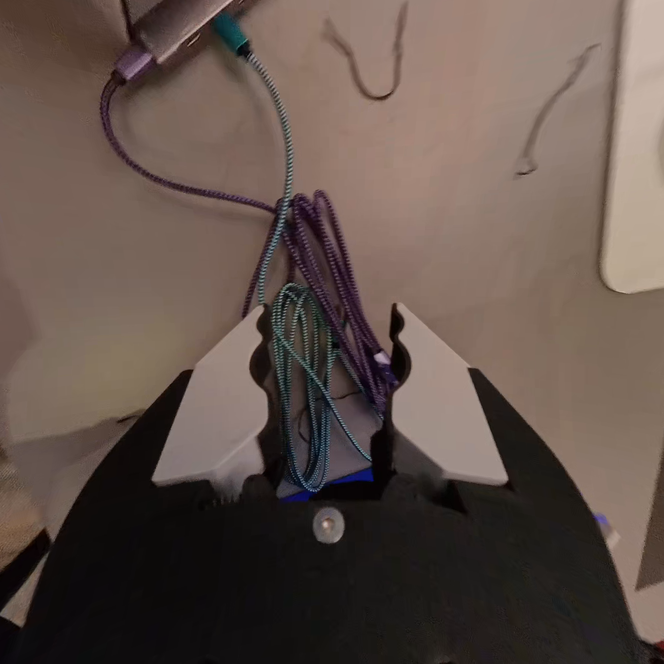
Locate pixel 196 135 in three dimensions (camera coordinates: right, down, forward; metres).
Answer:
(-0.082, -0.119, 0.168)

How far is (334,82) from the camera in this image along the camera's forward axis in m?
0.174

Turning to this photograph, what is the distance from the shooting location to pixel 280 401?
0.216 m

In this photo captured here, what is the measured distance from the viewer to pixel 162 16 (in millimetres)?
143

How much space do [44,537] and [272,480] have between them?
0.459 m

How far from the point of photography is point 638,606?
1.171 feet

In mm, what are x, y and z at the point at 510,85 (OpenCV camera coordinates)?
(123, -169, 191)

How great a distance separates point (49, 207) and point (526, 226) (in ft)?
1.054

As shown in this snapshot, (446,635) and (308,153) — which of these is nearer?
(446,635)

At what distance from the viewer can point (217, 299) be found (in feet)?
0.628

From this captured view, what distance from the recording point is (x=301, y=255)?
18.9 centimetres

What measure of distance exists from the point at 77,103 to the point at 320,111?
137mm

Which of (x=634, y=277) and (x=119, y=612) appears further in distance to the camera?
(x=634, y=277)

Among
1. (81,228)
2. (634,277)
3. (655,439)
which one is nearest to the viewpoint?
(81,228)

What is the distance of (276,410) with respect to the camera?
0.706ft

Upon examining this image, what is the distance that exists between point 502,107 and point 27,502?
1525mm

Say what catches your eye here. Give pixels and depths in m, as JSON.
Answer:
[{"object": "hub", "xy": [180, 32], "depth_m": 0.146}]

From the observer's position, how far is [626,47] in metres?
0.195
